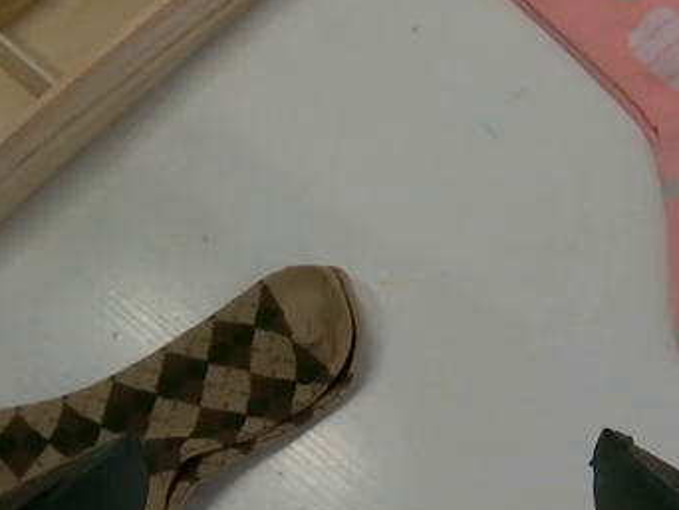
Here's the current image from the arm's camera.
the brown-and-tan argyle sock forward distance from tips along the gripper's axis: 17.3 centimeters
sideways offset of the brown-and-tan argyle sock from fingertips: left: 7.8 centimeters
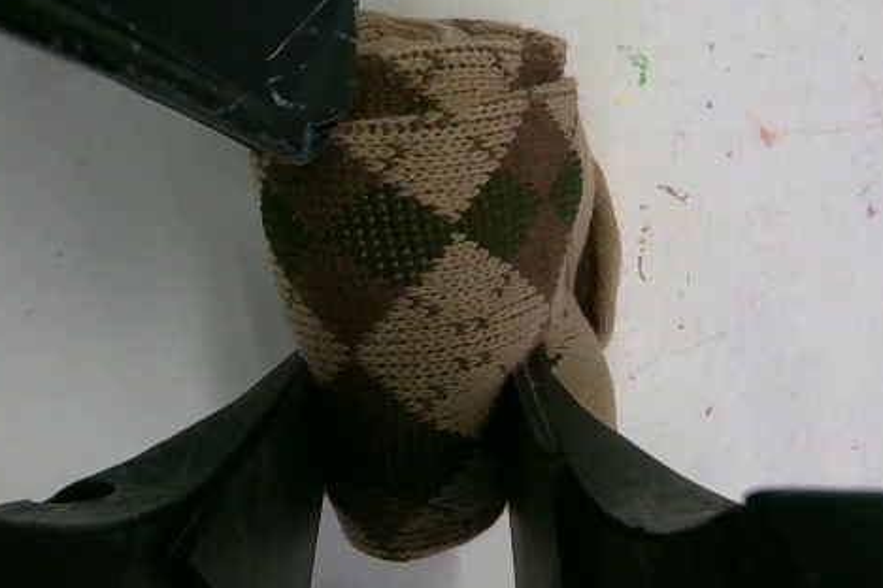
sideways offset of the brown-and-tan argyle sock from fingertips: right: 0.6 centimeters
